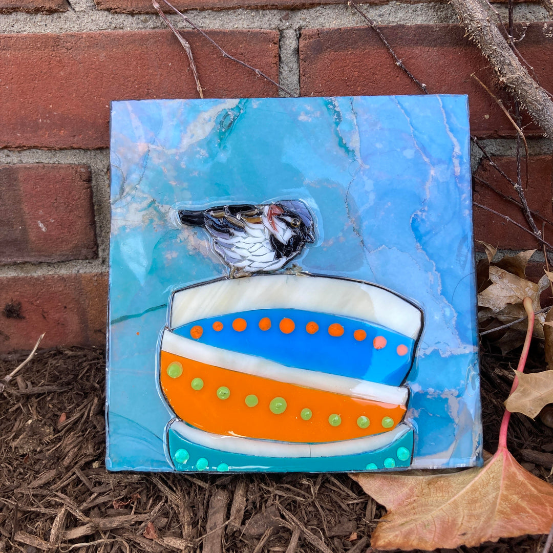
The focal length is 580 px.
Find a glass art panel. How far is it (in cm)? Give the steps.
Position in the image: (292, 286)
Edge pixels: (281, 98), (303, 469)
Size in pixels = √((303 − 281)² + (469 − 98)²) = 372 px
Actual size ≈ 20.0 cm
Depth = focal length × actual size ÷ size in pixels = 580 × 20.0 ÷ 372 = 31.2 cm
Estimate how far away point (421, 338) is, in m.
0.315
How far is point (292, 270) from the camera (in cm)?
31.4
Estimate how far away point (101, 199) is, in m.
0.364
